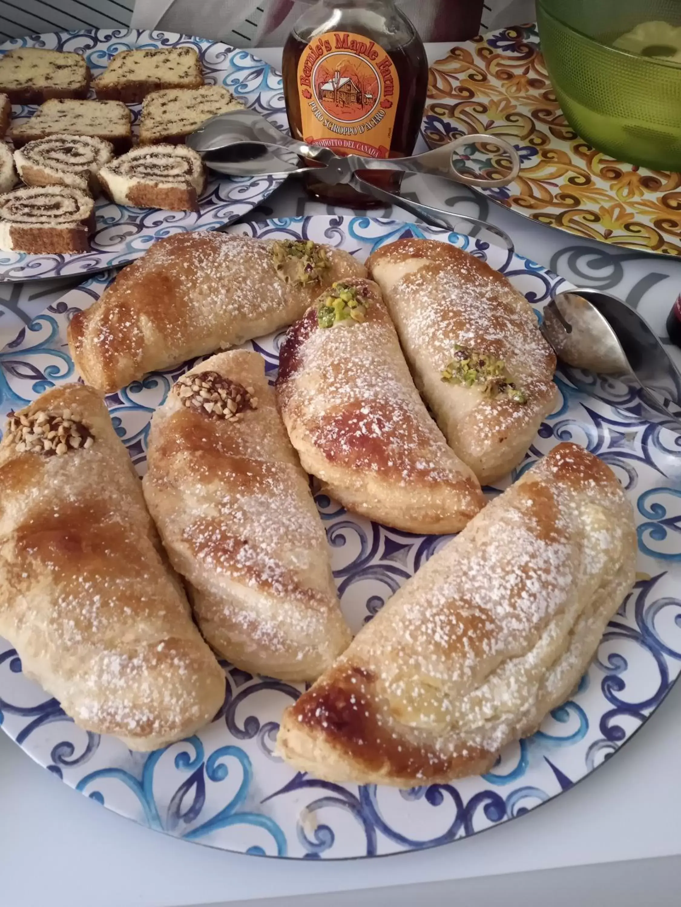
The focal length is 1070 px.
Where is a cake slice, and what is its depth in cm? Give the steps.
Pixel: (78, 121)
Edges: (12, 127), (129, 121)
Apparent span = √((129 - 12)² + (127 - 121)²) = 117 px
Physical span ≈ 6.9 cm
Depth = focal length · physical span / apparent span = 1070 · 6.9 / 117 = 63.1 cm
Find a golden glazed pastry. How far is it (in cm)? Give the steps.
Pixel: (476, 637)
Edges: (323, 778), (623, 492)
Apparent span = √((623 - 323)² + (778 - 492)²) = 414 px
Physical span ≈ 15.6 cm
Depth = focal length · physical span / apparent span = 1070 · 15.6 / 414 = 40.3 cm
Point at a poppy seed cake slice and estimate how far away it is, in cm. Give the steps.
Pixel: (148, 73)
Edges: (93, 84), (200, 63)
Apparent span = √((200 - 93)² + (84 - 63)²) = 109 px
Physical span ≈ 6.8 cm
Depth = focal length · physical span / apparent span = 1070 · 6.8 / 109 = 66.8 cm
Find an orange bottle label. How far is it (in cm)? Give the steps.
Pixel: (348, 94)
Edges: (332, 32), (363, 156)
Apparent span = √((363 - 332)² + (156 - 32)²) = 128 px
Physical span ≈ 6.7 cm
Depth = focal length · physical span / apparent span = 1070 · 6.7 / 128 = 56.0 cm
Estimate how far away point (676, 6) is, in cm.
62.0
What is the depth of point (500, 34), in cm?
70.2
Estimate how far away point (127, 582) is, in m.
0.410
